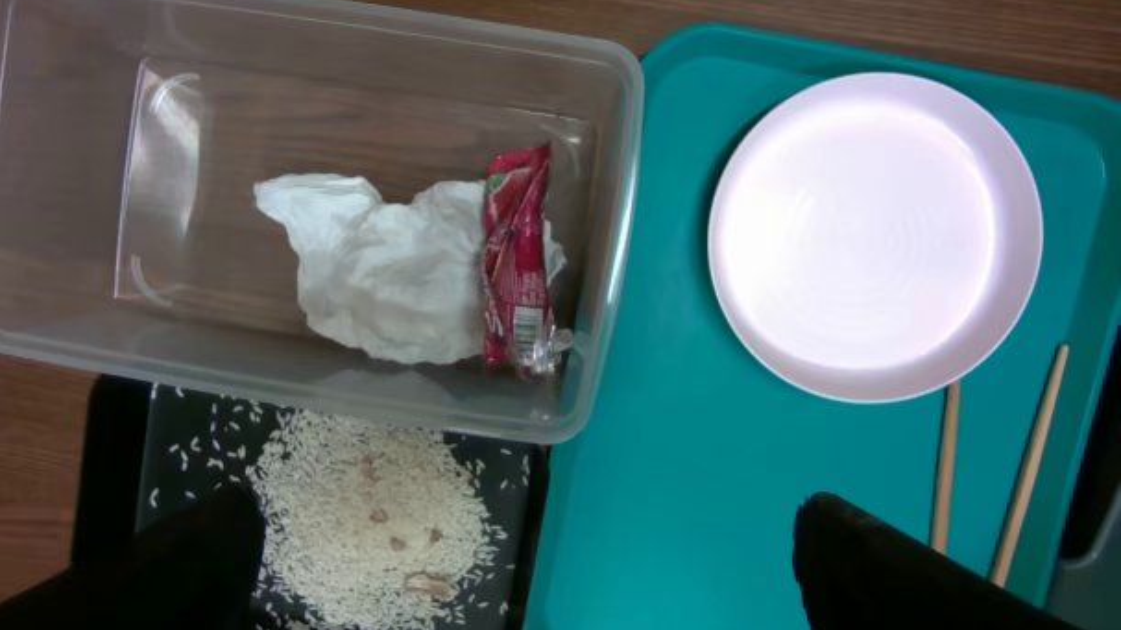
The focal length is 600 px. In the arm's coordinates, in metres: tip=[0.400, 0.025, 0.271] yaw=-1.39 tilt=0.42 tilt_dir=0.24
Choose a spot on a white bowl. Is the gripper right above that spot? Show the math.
White bowl: at (876, 241)
Where the gripper would land: (541, 346)
Offset right in the image ≈ 0.199 m
Offset up in the image ≈ 0.062 m
Image right, in the arm's axes = (cos(yaw), sin(yaw)) = (cos(-1.39), sin(-1.39)) = (0.180, -0.984)
Image up, in the arm's axes = (-sin(yaw), cos(yaw)) = (0.984, 0.180)
Move = offset right · image right + offset up · image up = 0.199 · (0.180, -0.984) + 0.062 · (0.984, 0.180) = (0.097, -0.185) m
Target = tip + move = (0.400, 0.025) + (0.097, -0.185) = (0.497, -0.160) m
Length of the move = √(0.097² + (-0.185)²) = 0.209 m
Lined up (within 0.02 m)? 0.209 ≥ 0.02, so no
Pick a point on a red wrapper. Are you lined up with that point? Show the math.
Red wrapper: at (519, 320)
Where the gripper would land: (541, 346)
Offset right in the image ≈ -0.012 m
Offset up in the image ≈ 0.014 m
Image right, in the arm's axes = (cos(yaw), sin(yaw)) = (cos(-1.39), sin(-1.39)) = (0.180, -0.984)
Image up, in the arm's axes = (-sin(yaw), cos(yaw)) = (0.984, 0.180)
Move = offset right · image right + offset up · image up = -0.012 · (0.180, -0.984) + 0.014 · (0.984, 0.180) = (0.012, 0.014) m
Target = tip + move = (0.400, 0.025) + (0.012, 0.014) = (0.412, 0.039) m
Length of the move = √(0.012² + 0.014²) = 0.018 m
Lined up (within 0.02 m)? 0.018 < 0.02, so yes
